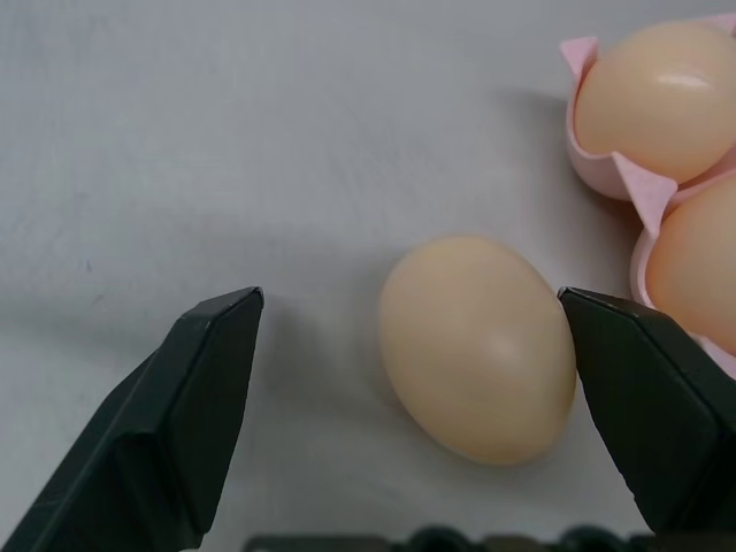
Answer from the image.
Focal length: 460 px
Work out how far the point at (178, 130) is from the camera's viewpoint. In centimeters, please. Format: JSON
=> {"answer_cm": 12.9}
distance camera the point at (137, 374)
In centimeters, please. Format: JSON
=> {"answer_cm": 6.8}
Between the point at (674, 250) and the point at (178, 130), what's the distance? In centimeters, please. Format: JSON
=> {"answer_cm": 13.3}
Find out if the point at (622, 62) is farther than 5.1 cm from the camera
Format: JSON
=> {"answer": true}
